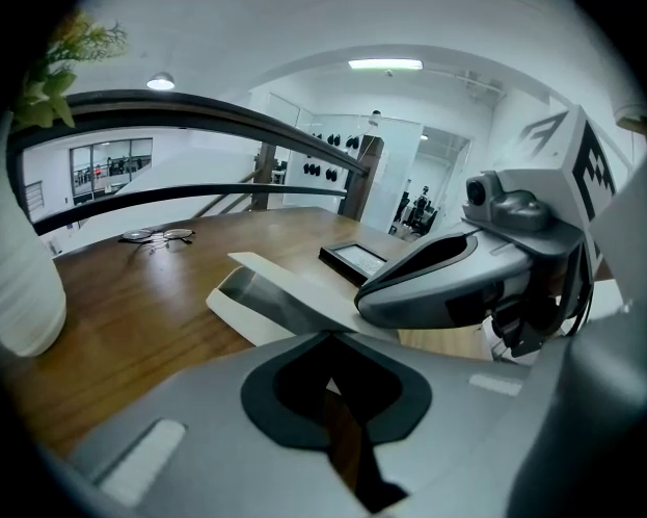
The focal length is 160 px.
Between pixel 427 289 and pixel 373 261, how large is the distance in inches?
8.89

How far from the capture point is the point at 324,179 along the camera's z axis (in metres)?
3.378

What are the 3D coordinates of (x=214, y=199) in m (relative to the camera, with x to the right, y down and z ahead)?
(-1.220, -0.665, 1.492)

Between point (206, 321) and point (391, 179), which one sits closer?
point (206, 321)

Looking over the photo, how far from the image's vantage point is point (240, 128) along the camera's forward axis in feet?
1.029

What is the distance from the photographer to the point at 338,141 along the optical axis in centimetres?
290.7

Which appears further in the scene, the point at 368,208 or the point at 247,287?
the point at 368,208

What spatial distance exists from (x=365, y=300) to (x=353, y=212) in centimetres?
123.1

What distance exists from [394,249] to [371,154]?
102.0cm

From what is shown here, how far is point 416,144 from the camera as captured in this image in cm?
215.0

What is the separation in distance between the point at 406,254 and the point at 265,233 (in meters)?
0.274

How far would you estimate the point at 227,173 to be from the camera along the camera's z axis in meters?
1.559

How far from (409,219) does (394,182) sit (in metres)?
1.688

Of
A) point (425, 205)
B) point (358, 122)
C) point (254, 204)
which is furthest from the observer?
point (425, 205)

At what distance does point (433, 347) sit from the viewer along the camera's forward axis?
14.5cm

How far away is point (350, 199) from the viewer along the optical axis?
111.1 centimetres

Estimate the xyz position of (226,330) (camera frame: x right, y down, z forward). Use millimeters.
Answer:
(-85, 62, 118)

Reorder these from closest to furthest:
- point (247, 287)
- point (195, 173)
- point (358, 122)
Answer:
point (247, 287)
point (195, 173)
point (358, 122)

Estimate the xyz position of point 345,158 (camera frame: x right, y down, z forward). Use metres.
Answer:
(0.116, -0.546, 0.759)

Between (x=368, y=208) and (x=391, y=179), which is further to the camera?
(x=368, y=208)

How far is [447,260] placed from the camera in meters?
0.072

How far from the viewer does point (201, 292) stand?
0.144 m

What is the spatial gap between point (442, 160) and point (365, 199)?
3403 mm
